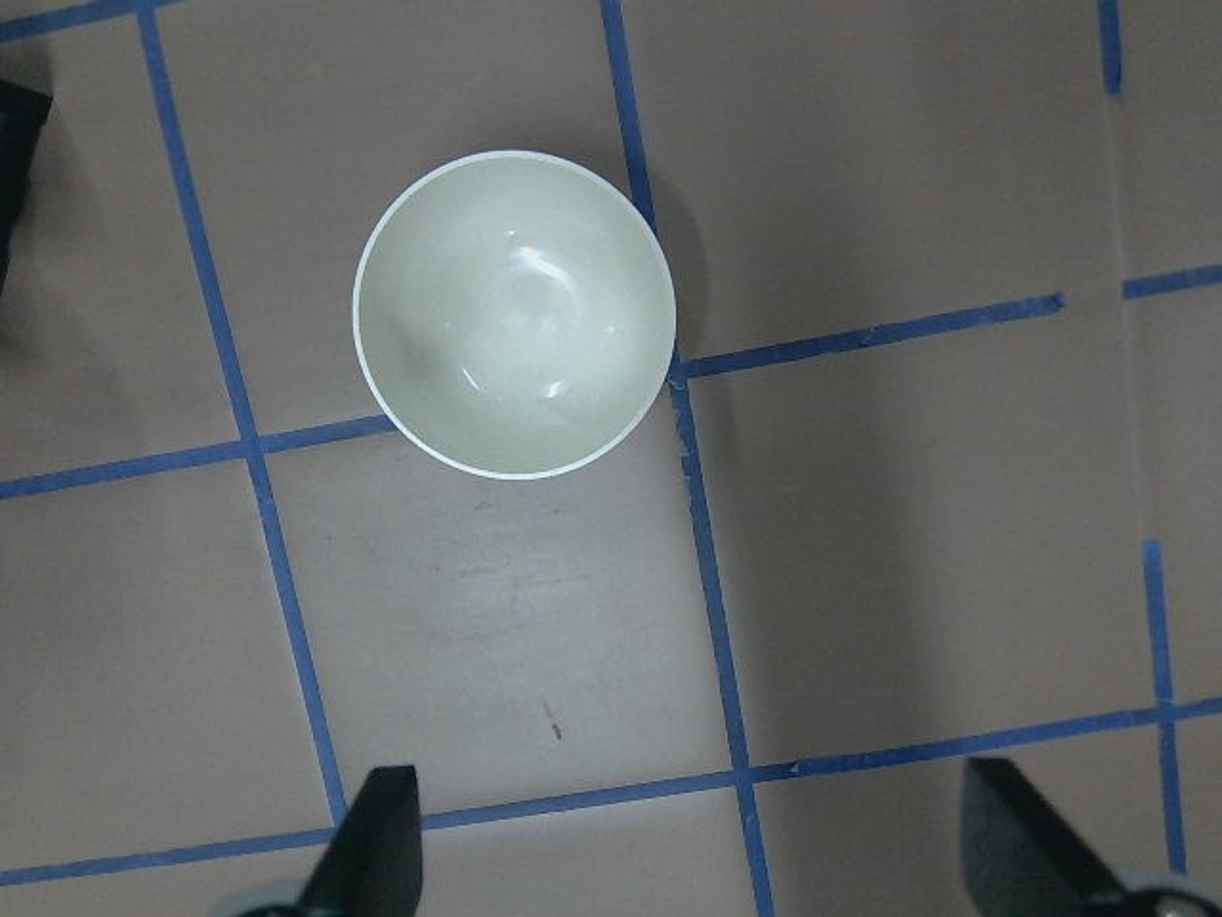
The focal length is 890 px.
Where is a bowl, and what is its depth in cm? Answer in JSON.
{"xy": [516, 295], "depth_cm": 47.1}
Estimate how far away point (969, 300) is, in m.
0.465
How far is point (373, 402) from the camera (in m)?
0.489
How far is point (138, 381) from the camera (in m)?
0.490
